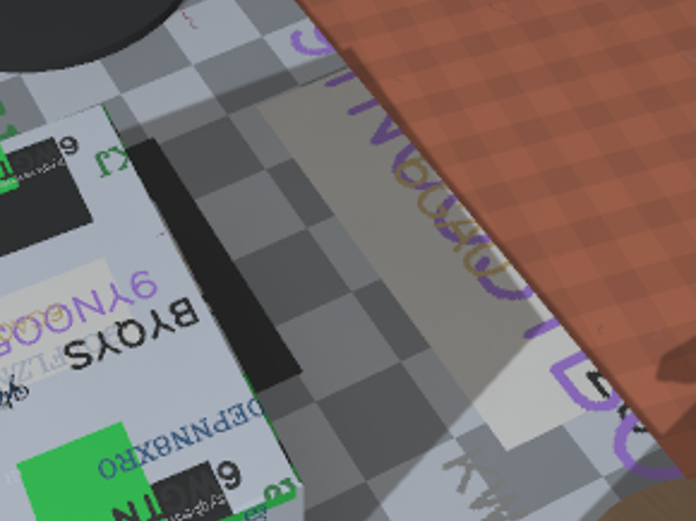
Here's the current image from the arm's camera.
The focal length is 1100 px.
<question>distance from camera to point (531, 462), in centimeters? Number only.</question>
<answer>26.7</answer>
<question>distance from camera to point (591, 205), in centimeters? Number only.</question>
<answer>31.6</answer>
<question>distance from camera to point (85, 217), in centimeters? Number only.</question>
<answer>23.4</answer>
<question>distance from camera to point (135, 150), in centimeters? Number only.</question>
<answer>32.1</answer>
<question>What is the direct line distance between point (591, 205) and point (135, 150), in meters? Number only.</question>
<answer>0.129</answer>
